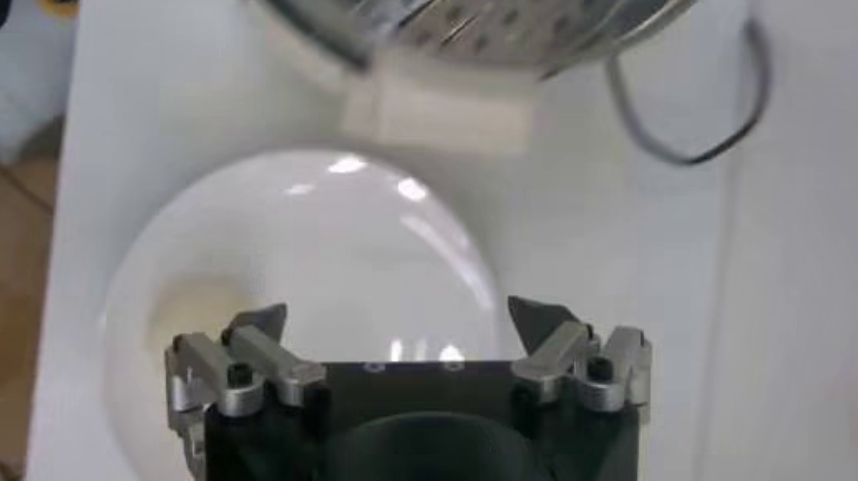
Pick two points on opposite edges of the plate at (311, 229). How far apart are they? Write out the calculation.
Actual size ≈ 28.9 cm
Edges: (105, 364), (460, 223)
Size in pixels = √((460 - 105)² + (364 - 223)²) = 382 px
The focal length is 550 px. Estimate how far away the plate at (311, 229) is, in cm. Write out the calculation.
Depth = focal length · actual size / size in pixels = 550 · 28.9 / 382 = 41.6 cm
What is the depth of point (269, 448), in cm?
13.2
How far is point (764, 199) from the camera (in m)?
0.515
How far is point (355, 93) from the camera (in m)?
0.312
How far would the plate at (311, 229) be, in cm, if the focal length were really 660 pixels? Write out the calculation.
Depth = focal length · actual size / size in pixels = 660 · 28.9 / 382 = 49.9 cm
